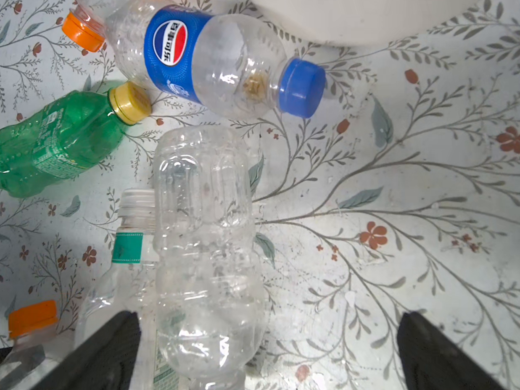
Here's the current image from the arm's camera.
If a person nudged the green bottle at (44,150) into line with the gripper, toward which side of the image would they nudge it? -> right
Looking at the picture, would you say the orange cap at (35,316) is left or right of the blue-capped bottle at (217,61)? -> left
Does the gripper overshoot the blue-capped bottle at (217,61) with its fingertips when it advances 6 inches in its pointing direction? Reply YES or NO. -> YES
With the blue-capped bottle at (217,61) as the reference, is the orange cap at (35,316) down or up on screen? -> down
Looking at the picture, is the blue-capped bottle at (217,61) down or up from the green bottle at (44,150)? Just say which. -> up
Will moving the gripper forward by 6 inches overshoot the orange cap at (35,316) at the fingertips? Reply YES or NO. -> YES
